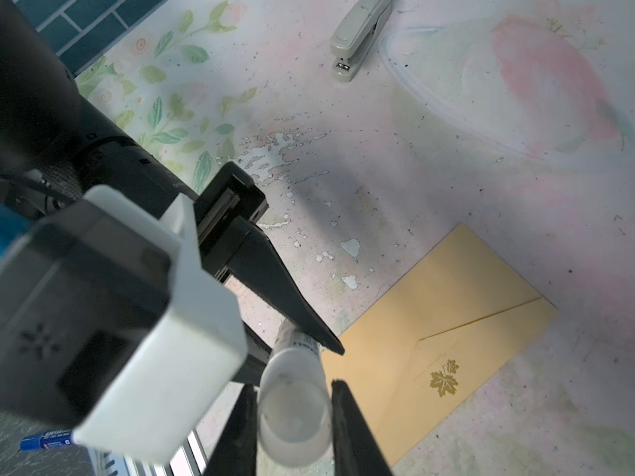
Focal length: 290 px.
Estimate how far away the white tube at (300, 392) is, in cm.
8.8
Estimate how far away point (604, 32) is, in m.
0.309
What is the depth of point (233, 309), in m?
0.073
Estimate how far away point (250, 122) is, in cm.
38.7
